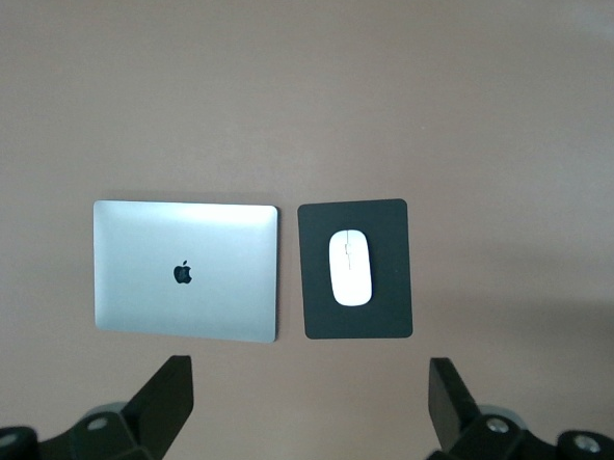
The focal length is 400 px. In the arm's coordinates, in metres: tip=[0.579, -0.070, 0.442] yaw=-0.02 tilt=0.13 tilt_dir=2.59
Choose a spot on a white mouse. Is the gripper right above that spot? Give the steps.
White mouse: pixel (349, 252)
Where the gripper would land: (362, 262)
Offset right in the image ≈ -0.018 m
Offset up in the image ≈ 0.015 m
Image right, in the arm's axes = (cos(yaw), sin(yaw)) = (cos(-0.02), sin(-0.02)) = (1.000, -0.020)
Image up, in the arm's axes = (-sin(yaw), cos(yaw)) = (0.020, 1.000)
Move = offset right × image right + offset up × image up = -0.018 × (1.000, -0.020) + 0.015 × (0.020, 1.000) = (-0.018, 0.015) m
Target = tip + move = (0.579, -0.070) + (-0.018, 0.015) = (0.561, -0.055) m
Distance to move = √((-0.018)² + 0.015²) = 0.023 m
Lined up (within 0.02 m)? 0.023 ≥ 0.02, so no
